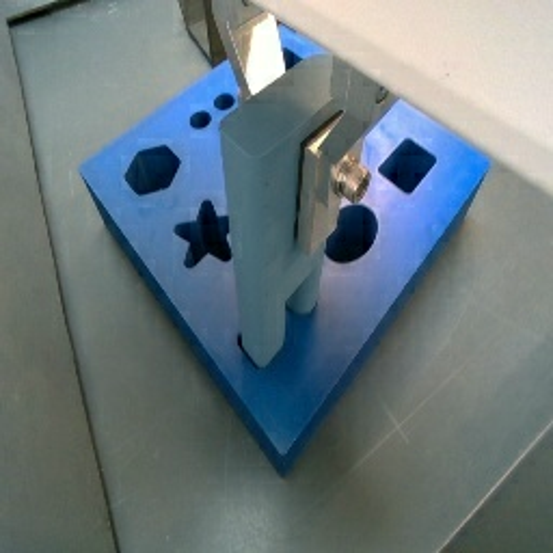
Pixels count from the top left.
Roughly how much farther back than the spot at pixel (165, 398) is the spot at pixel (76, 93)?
15.7 cm
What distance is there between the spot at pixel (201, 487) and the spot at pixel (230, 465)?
2.0 cm
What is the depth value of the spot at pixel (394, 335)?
25.1 cm
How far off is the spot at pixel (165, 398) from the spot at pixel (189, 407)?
1.8 cm
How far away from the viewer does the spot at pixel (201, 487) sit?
21.2 cm
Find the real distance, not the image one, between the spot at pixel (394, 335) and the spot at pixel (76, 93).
40.1 cm
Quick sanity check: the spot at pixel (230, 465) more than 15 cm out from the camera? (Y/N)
Y
